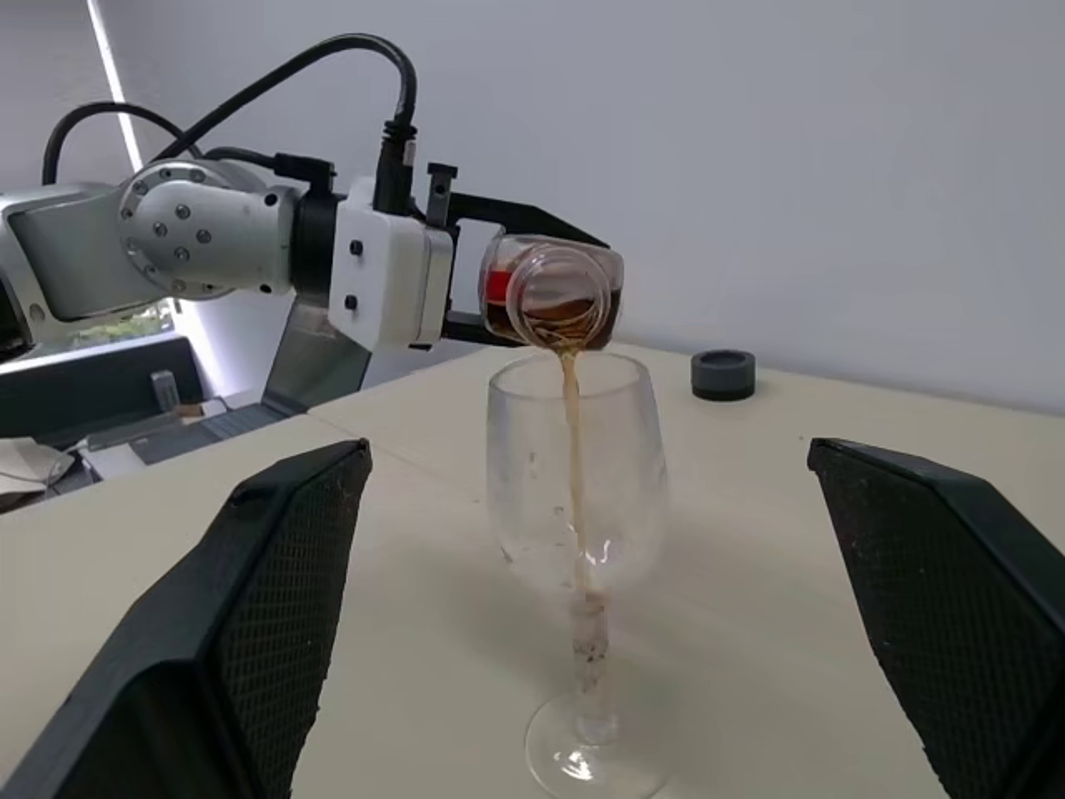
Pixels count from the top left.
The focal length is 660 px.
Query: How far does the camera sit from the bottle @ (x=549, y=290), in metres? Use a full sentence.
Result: The distance between the lens and the bottle @ (x=549, y=290) is 0.234 m.
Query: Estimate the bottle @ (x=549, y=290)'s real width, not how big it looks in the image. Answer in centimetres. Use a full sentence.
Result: Edge to edge, the bottle @ (x=549, y=290) spans 5.2 cm.
